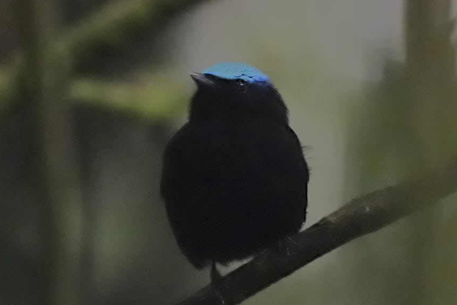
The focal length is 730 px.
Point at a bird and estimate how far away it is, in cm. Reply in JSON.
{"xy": [234, 168], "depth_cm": 21.9}
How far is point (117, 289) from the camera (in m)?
0.277
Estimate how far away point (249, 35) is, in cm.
27.1
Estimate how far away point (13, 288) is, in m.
0.256
